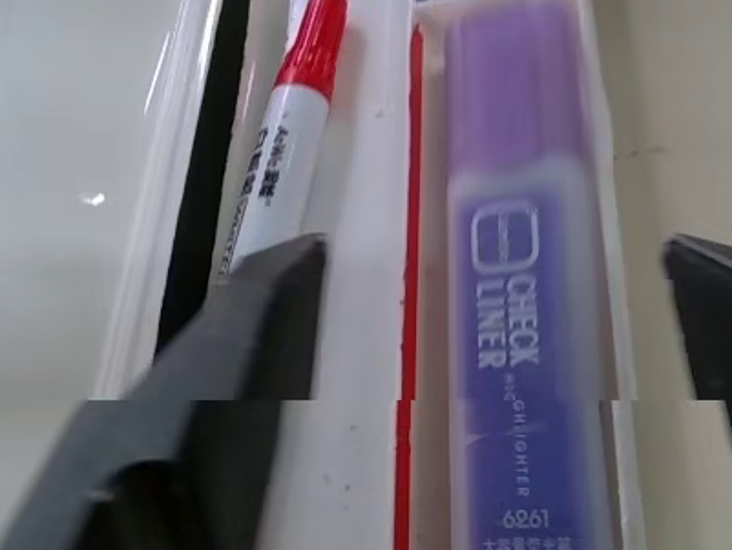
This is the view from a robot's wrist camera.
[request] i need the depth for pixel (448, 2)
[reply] Around 6in.
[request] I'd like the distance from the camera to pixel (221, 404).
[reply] Roughly 3in.
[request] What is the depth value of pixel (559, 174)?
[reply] 5in.
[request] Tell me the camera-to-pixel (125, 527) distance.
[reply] Roughly 3in.
